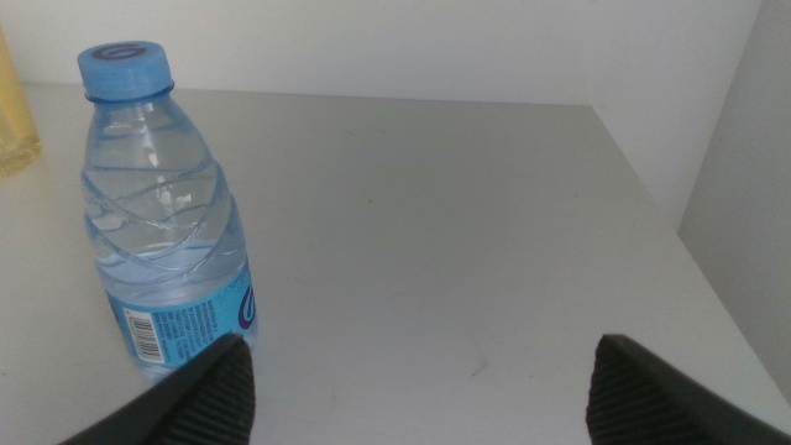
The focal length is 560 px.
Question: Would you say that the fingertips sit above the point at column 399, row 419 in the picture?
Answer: yes

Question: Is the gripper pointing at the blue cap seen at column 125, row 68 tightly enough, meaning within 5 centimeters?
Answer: no

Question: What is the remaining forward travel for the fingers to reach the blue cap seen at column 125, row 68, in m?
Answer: 0.109 meters

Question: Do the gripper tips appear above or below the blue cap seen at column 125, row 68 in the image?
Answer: below

